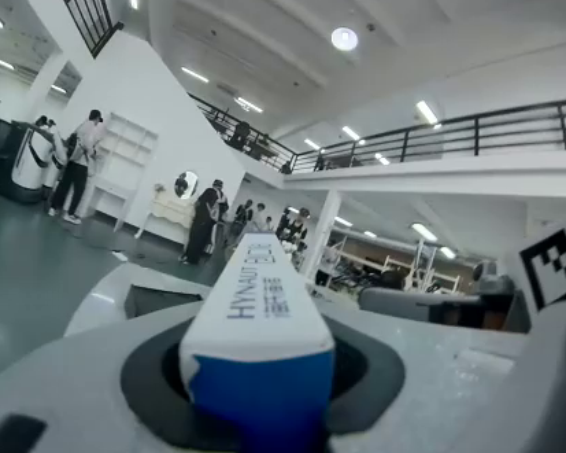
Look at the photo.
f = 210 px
**Question:** The surface at column 118, row 153 and the surface at column 254, row 115: distance (cm)? Answer in a sentence.
**Answer:** It comes to 712 cm.

**Question:** The surface at column 352, row 183 and the surface at column 206, row 212: distance (cm)? Answer in a sentence.
**Answer:** It comes to 288 cm.

**Question:** The surface at column 421, row 249 and the surface at column 211, row 257: distance (cm)? Answer in a sentence.
**Answer:** It comes to 380 cm.

**Question:** Tell me if the surface at column 206, row 212 is beyond 100 cm from the camera.
**Answer:** yes

